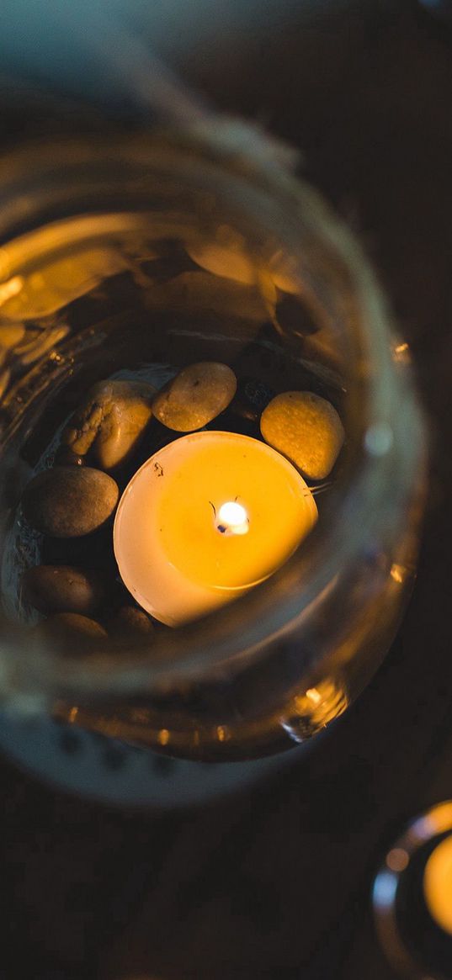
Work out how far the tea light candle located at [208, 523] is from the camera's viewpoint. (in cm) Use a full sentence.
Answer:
The camera is separated from the tea light candle located at [208, 523] by 22.7 cm.
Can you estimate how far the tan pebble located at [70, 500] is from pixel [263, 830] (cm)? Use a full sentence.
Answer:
The straight-line distance between pixel [263, 830] and the tan pebble located at [70, 500] is 7.5 cm.
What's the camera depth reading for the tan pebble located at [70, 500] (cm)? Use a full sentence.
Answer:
Judging by eye, the tan pebble located at [70, 500] is 21.9 cm from the camera.
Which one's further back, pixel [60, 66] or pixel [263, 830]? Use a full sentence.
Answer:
Comparing how far pixel [60, 66] and pixel [263, 830] are from the camera, the farther is pixel [60, 66].
